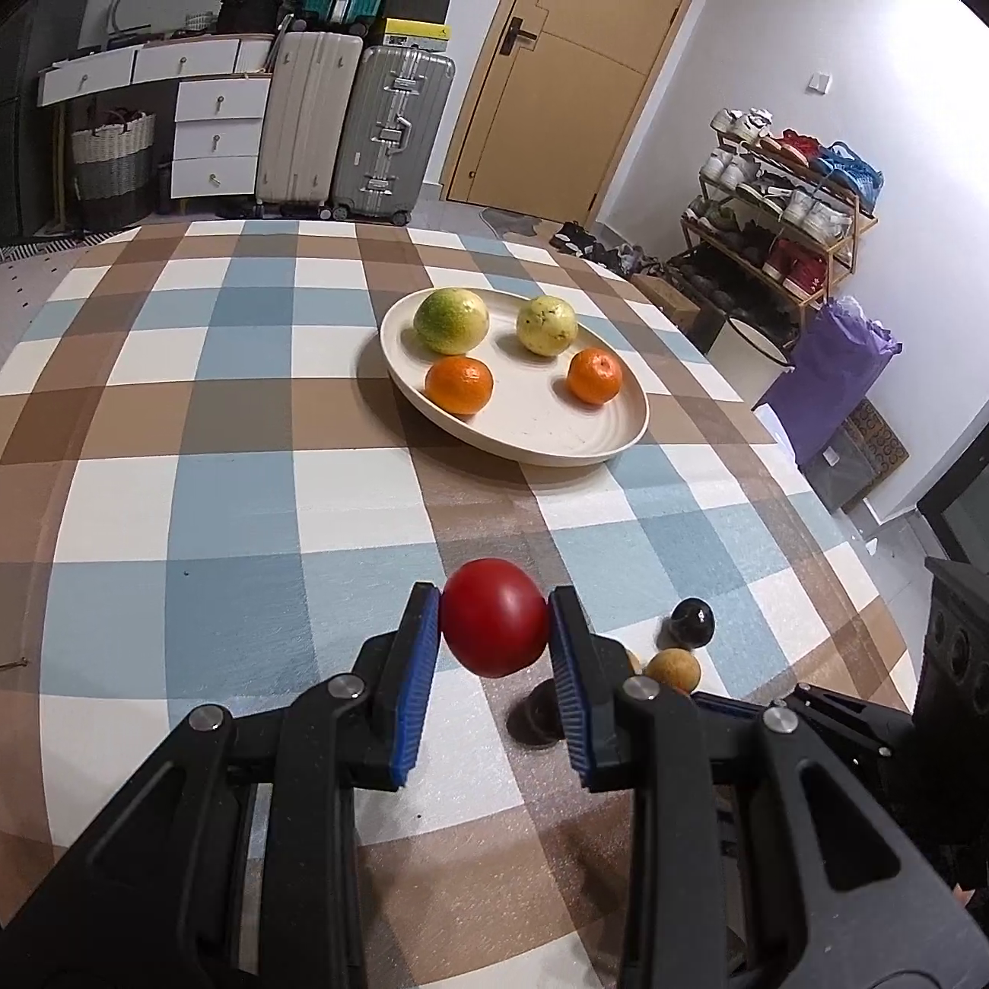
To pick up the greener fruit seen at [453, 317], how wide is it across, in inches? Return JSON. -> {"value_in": 1.9}
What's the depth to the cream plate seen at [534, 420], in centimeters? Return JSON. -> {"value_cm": 30.8}
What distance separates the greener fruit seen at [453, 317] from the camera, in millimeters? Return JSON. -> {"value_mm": 295}
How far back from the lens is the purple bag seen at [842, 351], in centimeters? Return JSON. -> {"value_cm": 102.7}
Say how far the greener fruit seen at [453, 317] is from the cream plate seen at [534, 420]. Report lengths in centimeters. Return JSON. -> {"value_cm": 8.7}
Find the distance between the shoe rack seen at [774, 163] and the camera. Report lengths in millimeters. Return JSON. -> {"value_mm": 1153}
